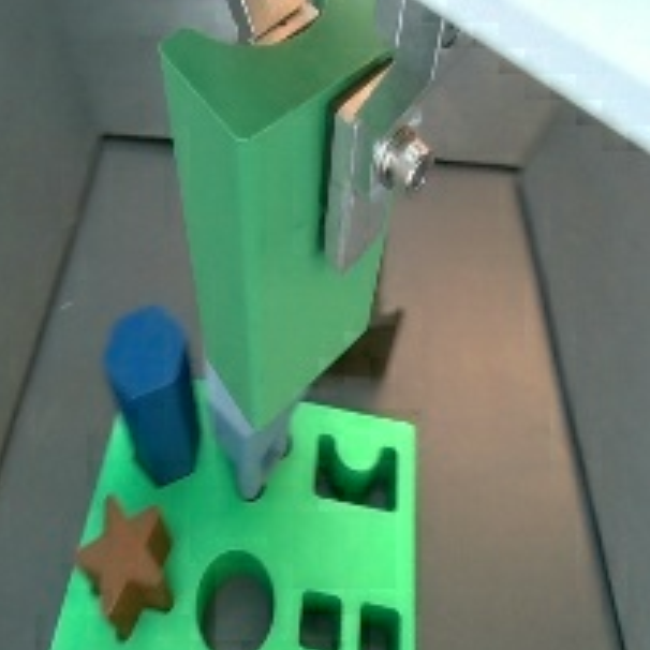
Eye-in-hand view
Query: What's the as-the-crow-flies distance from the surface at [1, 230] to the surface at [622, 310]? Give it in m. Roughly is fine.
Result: 0.57 m
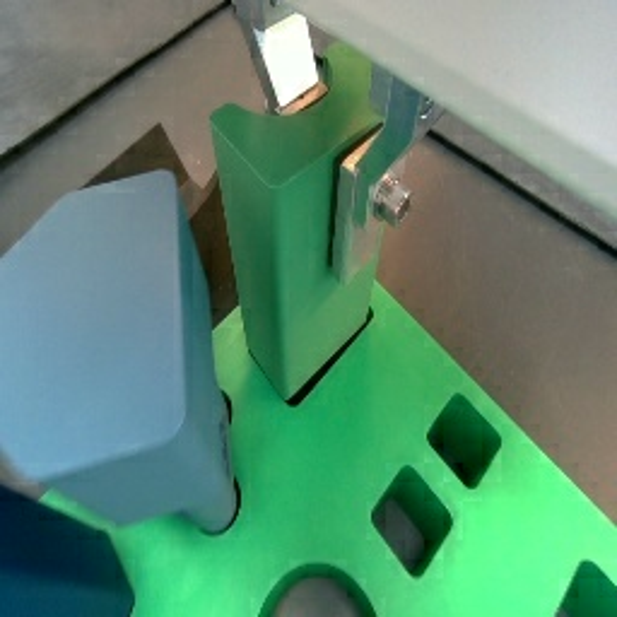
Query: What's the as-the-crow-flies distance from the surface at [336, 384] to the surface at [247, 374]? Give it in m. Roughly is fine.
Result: 0.05 m
